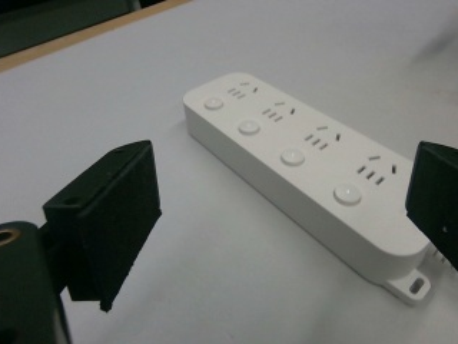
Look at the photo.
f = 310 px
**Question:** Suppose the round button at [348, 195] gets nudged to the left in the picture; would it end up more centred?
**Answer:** Yes

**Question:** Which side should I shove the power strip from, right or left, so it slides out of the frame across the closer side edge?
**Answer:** Left

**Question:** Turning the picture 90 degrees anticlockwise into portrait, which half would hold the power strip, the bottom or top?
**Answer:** Top

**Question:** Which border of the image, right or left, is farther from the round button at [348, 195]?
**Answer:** Left

